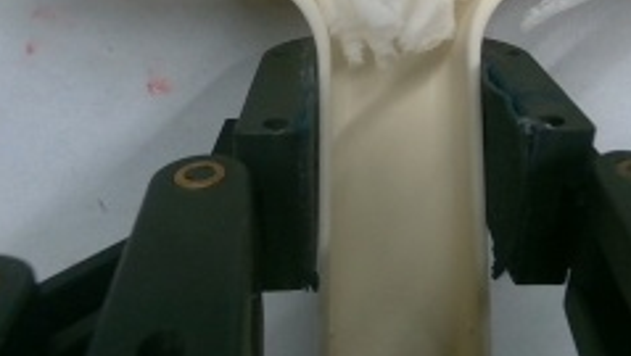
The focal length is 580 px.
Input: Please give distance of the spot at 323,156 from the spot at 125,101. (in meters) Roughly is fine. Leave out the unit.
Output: 0.04
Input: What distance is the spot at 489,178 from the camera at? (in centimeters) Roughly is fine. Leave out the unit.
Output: 8
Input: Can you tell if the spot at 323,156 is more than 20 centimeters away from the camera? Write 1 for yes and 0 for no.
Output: 0
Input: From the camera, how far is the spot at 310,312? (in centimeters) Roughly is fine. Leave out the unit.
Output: 11
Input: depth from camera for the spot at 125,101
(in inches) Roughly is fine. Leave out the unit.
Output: 4
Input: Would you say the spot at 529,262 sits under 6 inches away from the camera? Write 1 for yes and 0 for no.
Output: 1
